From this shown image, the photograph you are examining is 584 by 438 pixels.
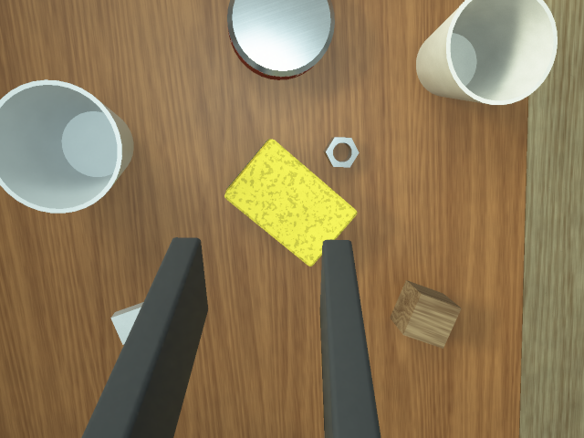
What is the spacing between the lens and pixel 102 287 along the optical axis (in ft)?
1.430

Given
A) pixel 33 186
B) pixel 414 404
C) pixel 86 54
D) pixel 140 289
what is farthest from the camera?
pixel 414 404

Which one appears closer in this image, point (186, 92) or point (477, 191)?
point (186, 92)

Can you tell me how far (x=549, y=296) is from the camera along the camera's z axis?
1.366m

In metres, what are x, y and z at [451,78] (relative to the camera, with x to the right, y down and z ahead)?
(0.113, -0.100, 0.344)

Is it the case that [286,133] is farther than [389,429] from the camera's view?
No

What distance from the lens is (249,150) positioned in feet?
1.401

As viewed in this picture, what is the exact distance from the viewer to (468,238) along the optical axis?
0.462 m

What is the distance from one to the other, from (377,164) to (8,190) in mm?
293

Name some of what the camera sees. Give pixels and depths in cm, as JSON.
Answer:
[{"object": "cube", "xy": [424, 314], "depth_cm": 42.7}, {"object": "can", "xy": [280, 35], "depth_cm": 37.9}, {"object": "cup", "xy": [59, 146], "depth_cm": 40.4}, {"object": "nut", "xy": [351, 151], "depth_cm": 42.3}, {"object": "sponge", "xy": [289, 202], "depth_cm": 39.9}, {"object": "block", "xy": [125, 320], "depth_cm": 42.9}]

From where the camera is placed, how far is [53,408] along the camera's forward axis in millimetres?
451

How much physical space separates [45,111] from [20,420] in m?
0.290

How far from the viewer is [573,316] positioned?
1.385 meters

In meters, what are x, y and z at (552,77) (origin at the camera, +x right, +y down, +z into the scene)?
(0.676, -0.368, 1.256)

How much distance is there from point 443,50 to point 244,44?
0.149 m

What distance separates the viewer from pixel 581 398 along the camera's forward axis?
1.436 m

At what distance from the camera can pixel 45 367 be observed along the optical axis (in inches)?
17.47

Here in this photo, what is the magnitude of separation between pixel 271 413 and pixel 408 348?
149 mm
